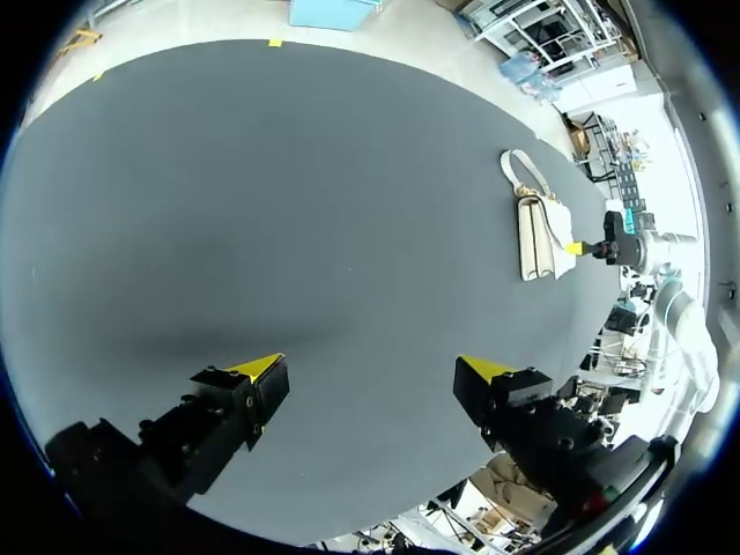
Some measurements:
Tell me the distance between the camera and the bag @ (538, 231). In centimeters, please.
33
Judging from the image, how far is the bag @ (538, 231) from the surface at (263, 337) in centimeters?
41
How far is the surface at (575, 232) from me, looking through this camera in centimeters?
50
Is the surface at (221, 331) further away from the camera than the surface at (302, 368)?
nope
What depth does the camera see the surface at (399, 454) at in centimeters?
25
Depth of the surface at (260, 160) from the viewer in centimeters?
19
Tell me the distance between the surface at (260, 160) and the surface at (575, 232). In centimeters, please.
74
